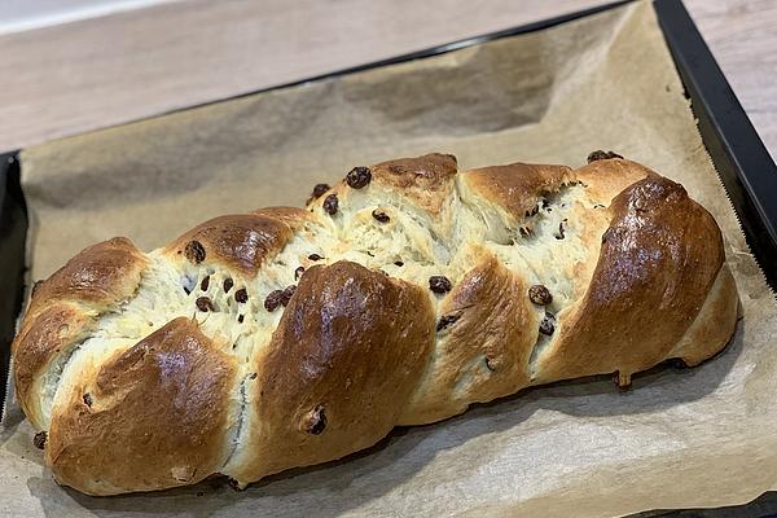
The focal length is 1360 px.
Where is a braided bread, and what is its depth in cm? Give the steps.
Pixel: (360, 317)
Opposite edges: (18, 390), (718, 240)
Apparent size = √((718 - 18)² + (390 - 240)²) = 716 px
True size ≈ 35.0 cm
Distance = focal length · true size / apparent size = 1360 · 35.0 / 716 = 66.5 cm
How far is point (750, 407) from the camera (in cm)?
65.9
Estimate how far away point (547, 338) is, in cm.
67.0
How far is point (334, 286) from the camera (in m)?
0.645
